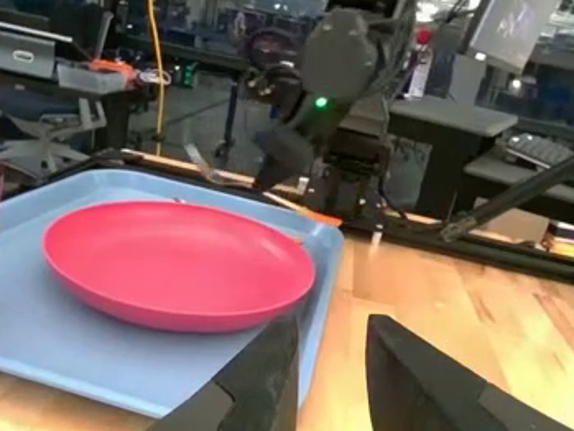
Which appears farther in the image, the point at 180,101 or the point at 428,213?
the point at 180,101

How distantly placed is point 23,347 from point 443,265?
0.560 m

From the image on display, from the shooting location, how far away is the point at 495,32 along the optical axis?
46.14 inches

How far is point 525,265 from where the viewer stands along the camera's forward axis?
79.1 centimetres

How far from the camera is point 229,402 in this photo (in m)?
0.066

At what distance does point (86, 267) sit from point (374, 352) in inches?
17.39

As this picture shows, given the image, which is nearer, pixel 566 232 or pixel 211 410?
pixel 211 410

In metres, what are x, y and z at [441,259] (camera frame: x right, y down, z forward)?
(0.226, 0.065, 0.780)

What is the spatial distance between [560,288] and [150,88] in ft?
7.139

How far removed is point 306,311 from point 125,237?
0.673 feet

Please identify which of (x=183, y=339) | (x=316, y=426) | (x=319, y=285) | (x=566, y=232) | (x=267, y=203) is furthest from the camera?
(x=566, y=232)

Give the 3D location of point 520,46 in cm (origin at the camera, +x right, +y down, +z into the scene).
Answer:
(53.4, -38.4, 124.2)

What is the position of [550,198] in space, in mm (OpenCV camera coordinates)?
(496, -32, 1010)

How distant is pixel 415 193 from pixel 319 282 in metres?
0.773

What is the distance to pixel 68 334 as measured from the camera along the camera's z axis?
40.6cm

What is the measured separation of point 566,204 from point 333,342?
2.347ft

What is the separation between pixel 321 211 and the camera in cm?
77.3

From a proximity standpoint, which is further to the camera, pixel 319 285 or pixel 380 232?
pixel 380 232

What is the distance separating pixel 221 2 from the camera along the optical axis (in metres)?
3.691

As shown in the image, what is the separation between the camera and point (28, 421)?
0.315m

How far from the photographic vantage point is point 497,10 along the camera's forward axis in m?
1.143

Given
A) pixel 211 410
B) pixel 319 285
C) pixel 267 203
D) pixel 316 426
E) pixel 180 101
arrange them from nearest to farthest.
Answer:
1. pixel 211 410
2. pixel 316 426
3. pixel 319 285
4. pixel 267 203
5. pixel 180 101

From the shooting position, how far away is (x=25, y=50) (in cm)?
206.8
